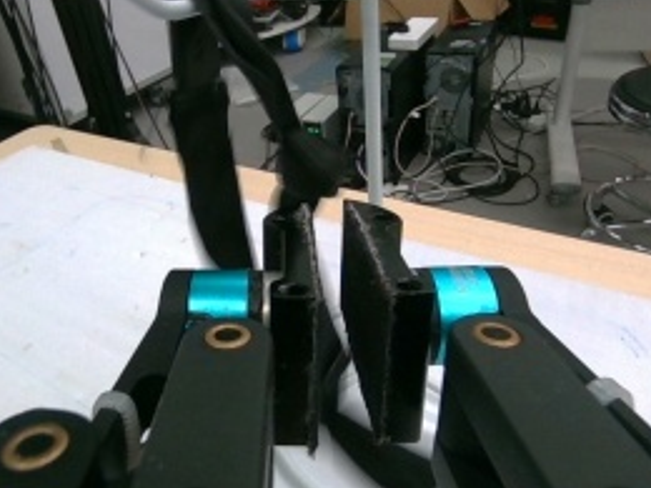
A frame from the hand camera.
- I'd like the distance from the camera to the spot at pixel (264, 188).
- The camera is 45.9 centimetres from the spot at pixel (264, 188).
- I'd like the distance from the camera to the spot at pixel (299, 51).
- The camera is 282.2 centimetres from the spot at pixel (299, 51).
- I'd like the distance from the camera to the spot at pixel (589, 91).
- The camera is 212.7 centimetres from the spot at pixel (589, 91).
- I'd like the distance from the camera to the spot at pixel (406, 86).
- The camera is 161.8 centimetres from the spot at pixel (406, 86).
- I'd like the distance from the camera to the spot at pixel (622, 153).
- The camera is 177.7 centimetres from the spot at pixel (622, 153).
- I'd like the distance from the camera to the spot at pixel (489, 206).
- The camera is 162.6 centimetres from the spot at pixel (489, 206).
